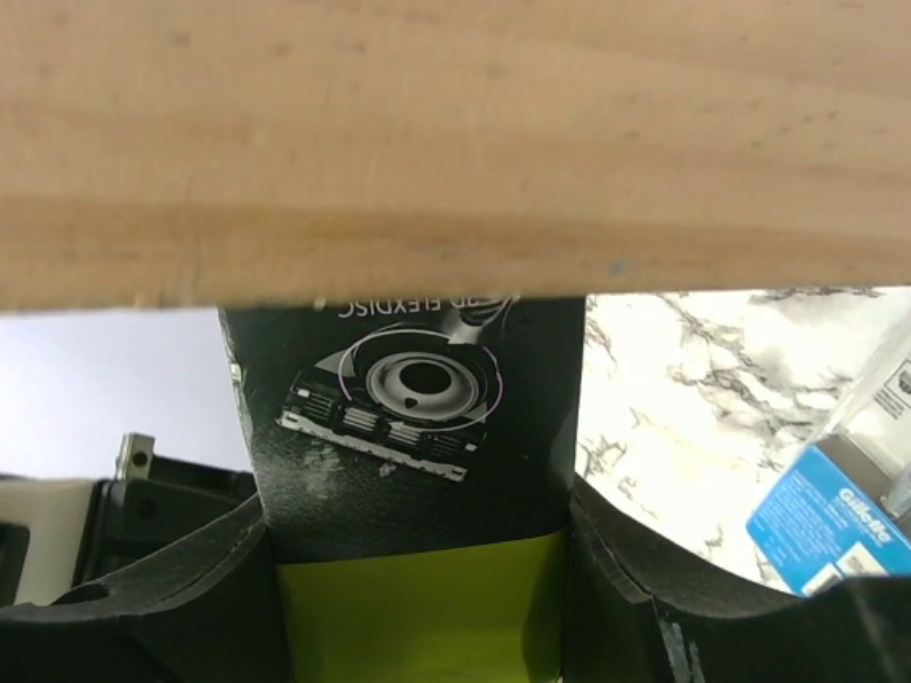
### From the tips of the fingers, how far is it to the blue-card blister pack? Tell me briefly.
Distance from the claw tips to the blue-card blister pack is estimated at 23.3 cm.

